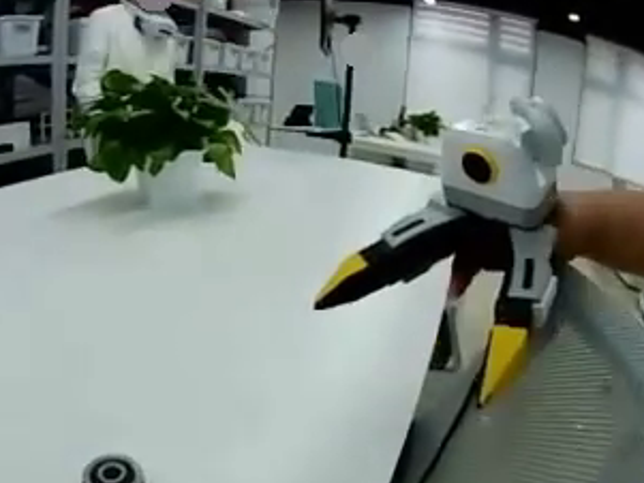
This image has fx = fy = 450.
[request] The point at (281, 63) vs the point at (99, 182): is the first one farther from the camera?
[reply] yes
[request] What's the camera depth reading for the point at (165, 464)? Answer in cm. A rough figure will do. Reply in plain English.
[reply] Relative to the camera, the point at (165, 464) sits at a depth of 28 centimetres.
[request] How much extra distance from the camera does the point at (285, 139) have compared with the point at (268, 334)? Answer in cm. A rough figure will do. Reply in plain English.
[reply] Relative to the camera, the point at (285, 139) is deeper than the point at (268, 334) by 431 centimetres.
